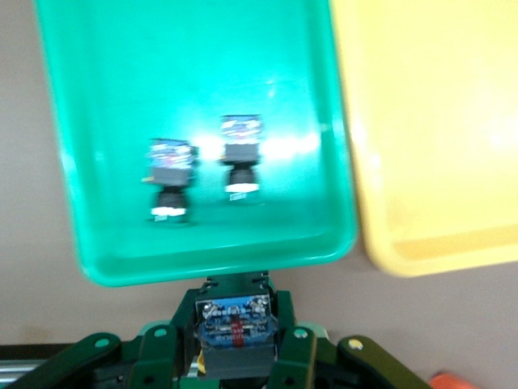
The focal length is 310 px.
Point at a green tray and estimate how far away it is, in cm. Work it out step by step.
Position in the image: (142, 70)
Endpoints: (60, 146), (341, 111)
Apparent size = √((341 - 60)² + (146 - 111)²) = 283 px
True size ≈ 24.9 cm
Distance = focal length · true size / apparent size = 310 · 24.9 / 283 = 27.3 cm
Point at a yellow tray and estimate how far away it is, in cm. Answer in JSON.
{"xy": [430, 66], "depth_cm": 28.5}
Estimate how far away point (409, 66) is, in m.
0.286
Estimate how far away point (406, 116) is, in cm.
28.9
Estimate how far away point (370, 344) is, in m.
0.109
